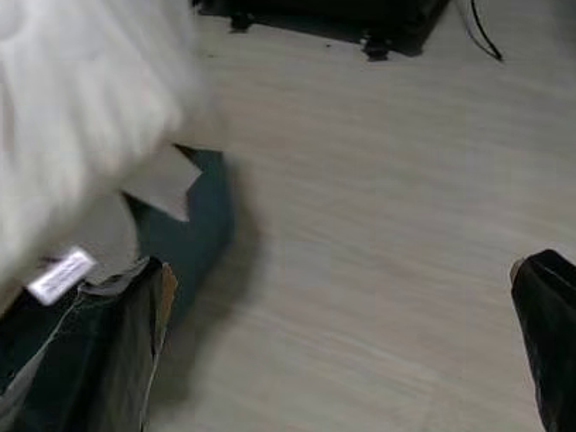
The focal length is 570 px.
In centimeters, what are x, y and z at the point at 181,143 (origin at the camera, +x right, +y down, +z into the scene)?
(-8.2, -5.6, 44.2)

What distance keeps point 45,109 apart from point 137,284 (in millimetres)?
299

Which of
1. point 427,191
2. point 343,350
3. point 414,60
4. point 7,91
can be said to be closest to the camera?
point 7,91

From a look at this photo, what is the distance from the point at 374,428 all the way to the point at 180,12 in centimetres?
46.5

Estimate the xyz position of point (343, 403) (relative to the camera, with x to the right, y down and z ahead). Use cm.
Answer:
(6.2, 20.7, 63.9)

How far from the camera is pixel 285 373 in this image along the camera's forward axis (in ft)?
2.192

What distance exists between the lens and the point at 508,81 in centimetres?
96.3

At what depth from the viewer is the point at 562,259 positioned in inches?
3.94

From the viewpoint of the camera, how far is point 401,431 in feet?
2.011

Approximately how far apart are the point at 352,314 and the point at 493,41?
2.020ft

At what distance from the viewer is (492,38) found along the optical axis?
1044mm

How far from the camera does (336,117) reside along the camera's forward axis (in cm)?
94.2

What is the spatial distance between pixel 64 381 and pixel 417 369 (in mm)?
636

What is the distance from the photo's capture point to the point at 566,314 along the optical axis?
0.084 metres

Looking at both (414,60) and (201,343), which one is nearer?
(201,343)

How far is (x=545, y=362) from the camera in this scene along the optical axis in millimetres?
90

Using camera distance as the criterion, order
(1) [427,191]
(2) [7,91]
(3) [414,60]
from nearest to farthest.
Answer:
1. (2) [7,91]
2. (1) [427,191]
3. (3) [414,60]

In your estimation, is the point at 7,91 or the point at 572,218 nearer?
the point at 7,91

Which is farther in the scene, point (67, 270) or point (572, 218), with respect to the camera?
point (572, 218)

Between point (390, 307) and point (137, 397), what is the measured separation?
0.660 meters

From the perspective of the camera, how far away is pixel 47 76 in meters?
0.359

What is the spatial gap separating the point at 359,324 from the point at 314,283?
86mm

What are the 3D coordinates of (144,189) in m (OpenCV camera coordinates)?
(-0.105, -0.019, 0.420)
